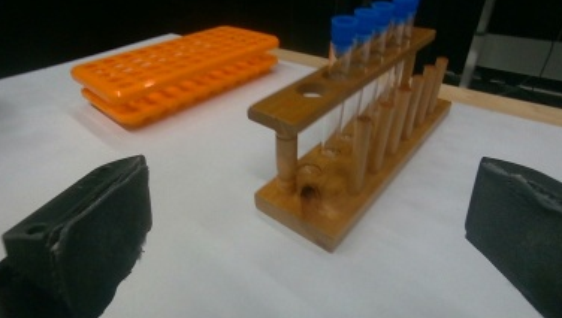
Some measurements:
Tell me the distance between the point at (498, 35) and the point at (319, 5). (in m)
approx. 0.801 m
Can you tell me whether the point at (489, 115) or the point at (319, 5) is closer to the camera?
the point at (489, 115)
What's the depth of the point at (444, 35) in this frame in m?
approx. 1.934 m
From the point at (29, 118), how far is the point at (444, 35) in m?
approx. 2.133 m
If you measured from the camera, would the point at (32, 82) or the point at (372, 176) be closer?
the point at (372, 176)
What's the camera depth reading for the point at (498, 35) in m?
approx. 1.415 m
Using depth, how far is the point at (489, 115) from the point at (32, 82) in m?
approx. 0.610 m
